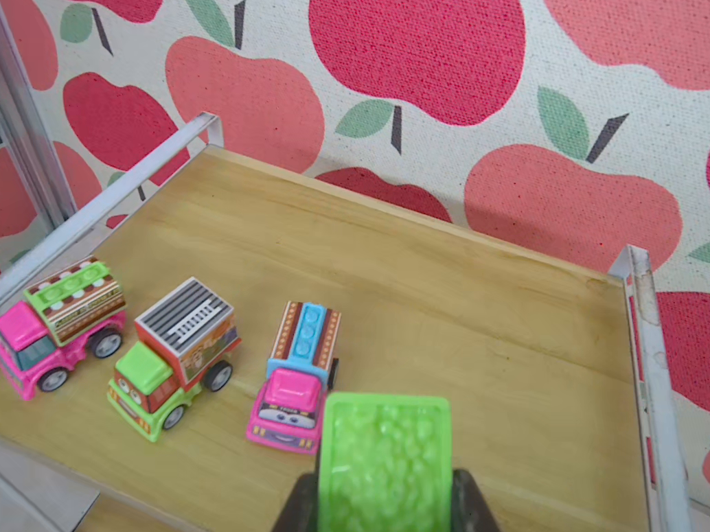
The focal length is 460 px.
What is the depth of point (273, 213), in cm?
28.9
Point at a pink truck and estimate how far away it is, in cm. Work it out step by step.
Pixel: (66, 319)
Edge pixels: (34, 285), (81, 360)
Span in the image = √((81 - 34)² + (360 - 285)²) = 89 px
Actual span ≈ 3.5 cm
Depth = focal length × actual span / span in the image = 460 × 3.5 / 89 = 18.1 cm
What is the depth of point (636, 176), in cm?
38.7
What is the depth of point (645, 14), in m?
0.321
